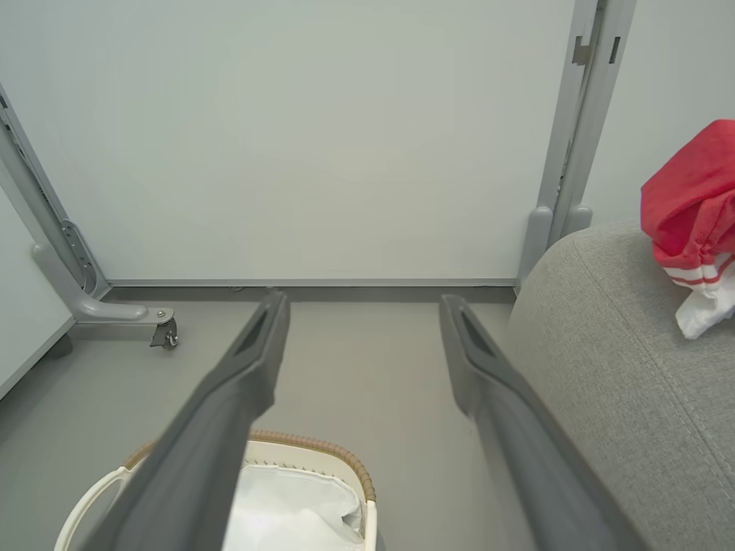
closer to camera: the spot at pixel (234,244) or the spot at pixel (410,104)? Tell me briefly.
The spot at pixel (410,104), it seems.
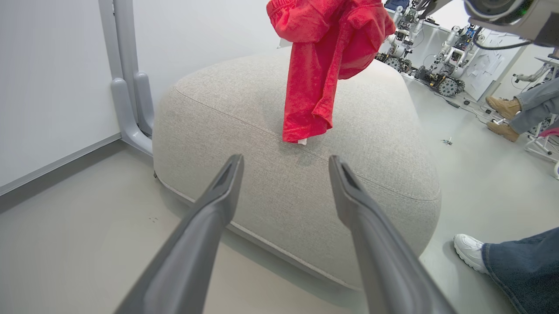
closer to camera: the spot at pixel (339,93) or the spot at pixel (203,215)? Tell me briefly.
The spot at pixel (203,215), it seems.
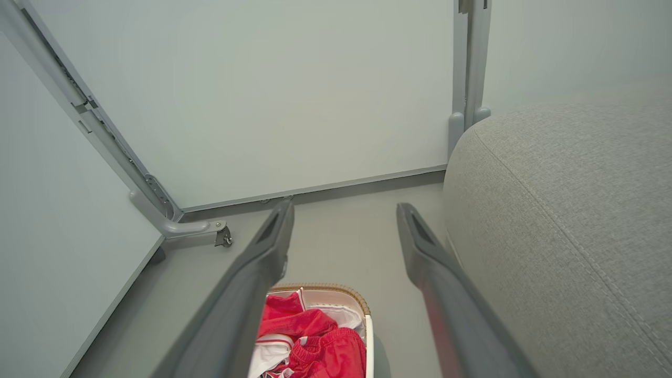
closer to camera: the spot at pixel (555,280) or the spot at pixel (462,72)? Tell me briefly.
The spot at pixel (555,280), it seems.
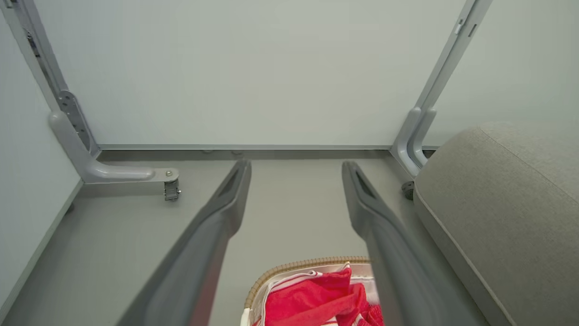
closer to camera: the spot at pixel (361,188) or the spot at pixel (121,276)? Tell me briefly.
The spot at pixel (361,188), it seems.
